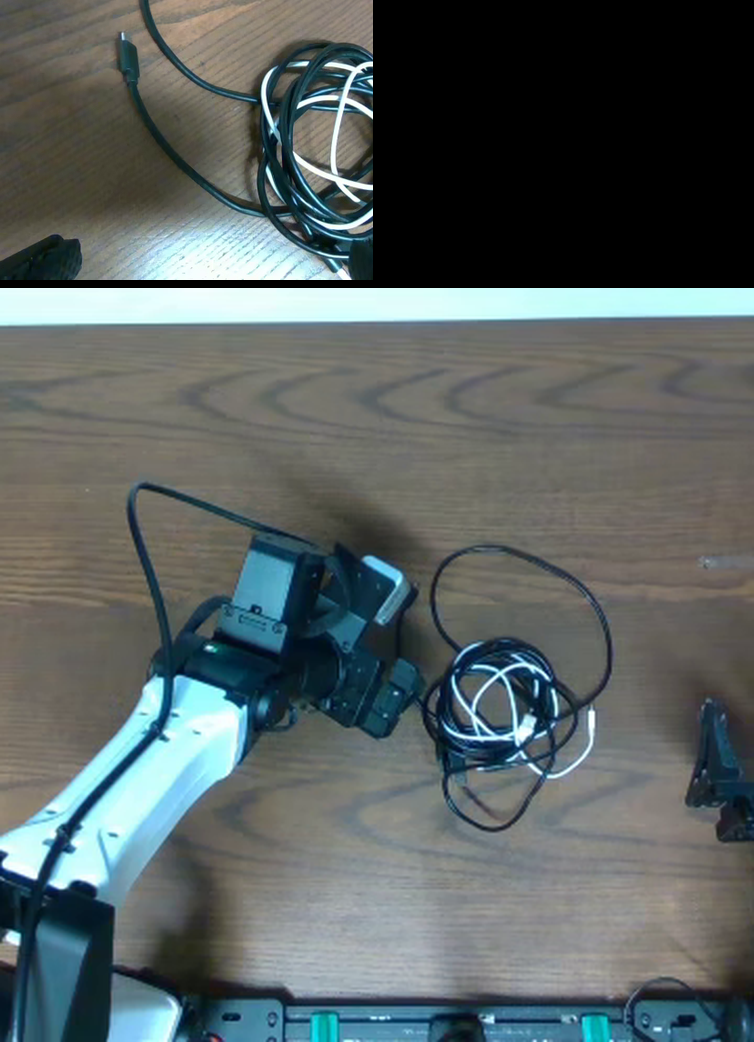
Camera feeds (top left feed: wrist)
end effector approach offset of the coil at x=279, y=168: 7.6 centimetres
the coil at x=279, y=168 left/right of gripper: Right
